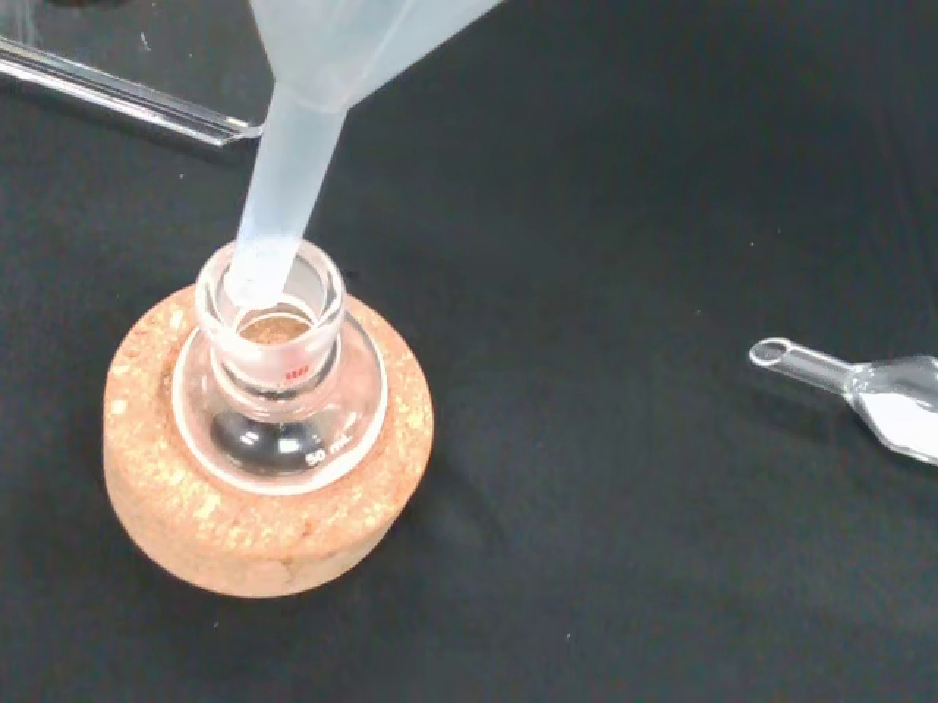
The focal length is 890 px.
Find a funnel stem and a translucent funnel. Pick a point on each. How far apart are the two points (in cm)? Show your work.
Funnel stem: pixel (777, 355), depth ≈ 31.4 cm
Translucent funnel: pixel (894, 394), depth ≈ 32.5 cm
Difference across the image ≈ 4.8 cm
Depth difference = 32.5 - 31.4 = 1.1 cm
Straight-line distance = √(difference across the image² + depth difference²) = √(4.8² + 1.1²) = 4.9 cm
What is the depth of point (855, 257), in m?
0.383
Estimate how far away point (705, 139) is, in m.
0.391
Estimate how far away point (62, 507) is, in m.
0.214
